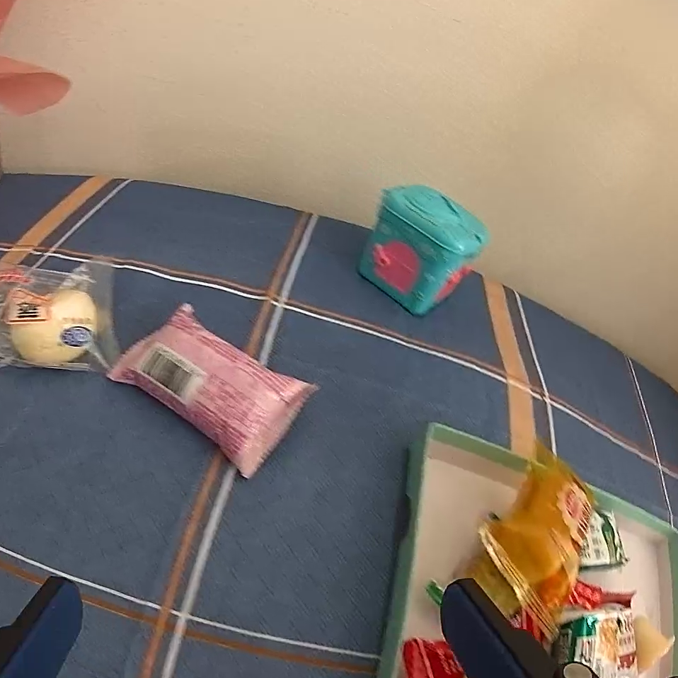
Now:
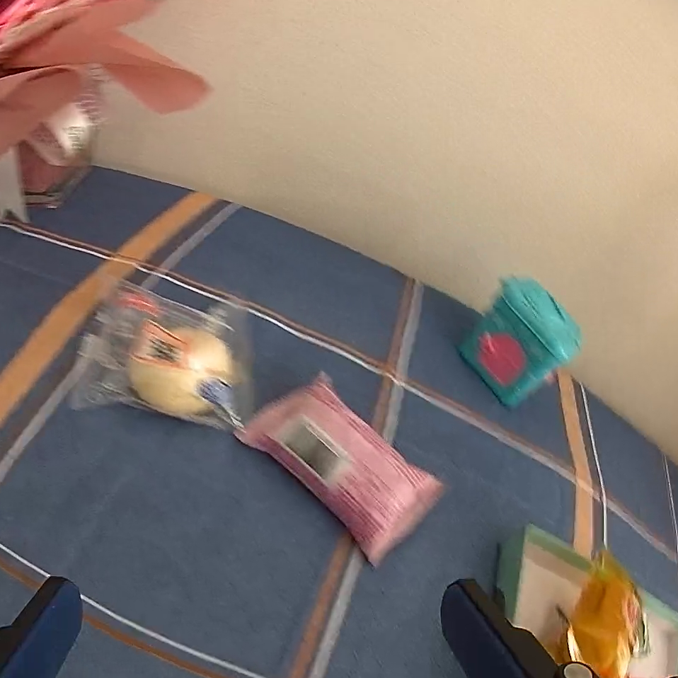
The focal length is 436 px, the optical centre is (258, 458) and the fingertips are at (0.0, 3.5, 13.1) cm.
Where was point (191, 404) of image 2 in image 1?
[59, 352]
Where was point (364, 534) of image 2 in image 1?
[229, 447]
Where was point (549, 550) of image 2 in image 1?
[468, 450]
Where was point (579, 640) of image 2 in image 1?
[501, 539]
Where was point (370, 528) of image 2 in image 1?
[233, 439]
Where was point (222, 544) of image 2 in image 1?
[95, 475]
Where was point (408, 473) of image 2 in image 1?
[269, 379]
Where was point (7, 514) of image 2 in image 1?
out of view
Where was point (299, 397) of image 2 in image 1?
[160, 329]
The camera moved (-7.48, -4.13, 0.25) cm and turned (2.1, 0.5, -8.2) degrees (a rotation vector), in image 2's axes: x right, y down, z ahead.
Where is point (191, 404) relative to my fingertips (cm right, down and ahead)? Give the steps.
Same point in image 1: (59, 352)
Lens distortion: too large to triangulate
Estimated depth: about 23.4 cm
Right of the camera = (x - centre x) * depth / focal length = (191 - 258) * 23.4 / 436 = -3.6 cm
Down from the camera = (y - centre y) * depth / focal length = (404 - 458) * 23.4 / 436 = -2.9 cm
Offset = (right, down, depth) - fingertips = (-3.6, -2.9, 23.4) - (0.0, 3.5, 13.1) = (-3.6, -6.4, 10.3) cm
Between the fingers? no
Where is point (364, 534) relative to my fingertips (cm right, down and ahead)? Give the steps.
Same point in image 1: (229, 447)
Lens distortion: small
With the camera's turn undone = (229, 447) rotated by (-2.1, -0.5, 8.2) degrees = (226, 459)
Parallax in x = 226 - 364 = -138 px
Pixels from centre = 226 - 258 = -32 px
Depth = (focal length * move right - pixels from centre * move ahead) / parallax = (436 * (-7.48) - (-32) * 0.25) / (-138) = (-3261.28 - (-8)) / (-138) = -3253.28 / (-138) = 23.6 cm
Right of the camera: about 6.0 cm
Down from the camera: about 4.2 cm
Offset = (right, down, depth) - fingertips = (6.0, 4.2, 23.6) - (0.0, 3.5, 13.1) = (6.0, 0.7, 10.5) cm
Between the fingers? no
